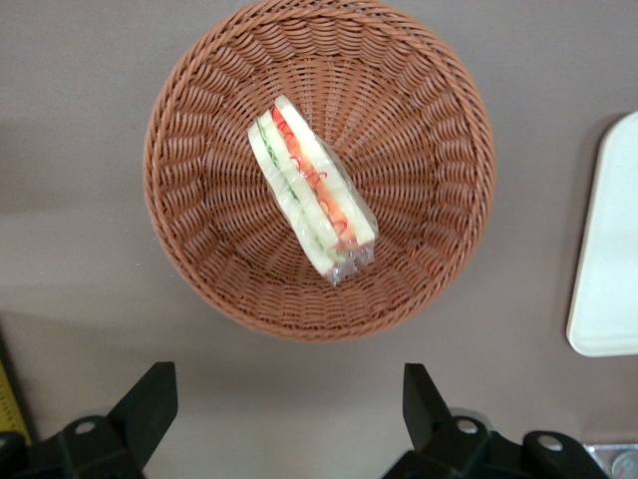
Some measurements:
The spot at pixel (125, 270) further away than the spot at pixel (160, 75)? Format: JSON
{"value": true}
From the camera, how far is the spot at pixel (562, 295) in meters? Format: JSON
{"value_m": 0.422}
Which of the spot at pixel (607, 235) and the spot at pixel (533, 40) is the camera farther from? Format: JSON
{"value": "spot at pixel (607, 235)"}
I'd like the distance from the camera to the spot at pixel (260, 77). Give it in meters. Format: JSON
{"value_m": 0.331}
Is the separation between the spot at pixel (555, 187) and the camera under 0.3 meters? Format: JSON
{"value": false}
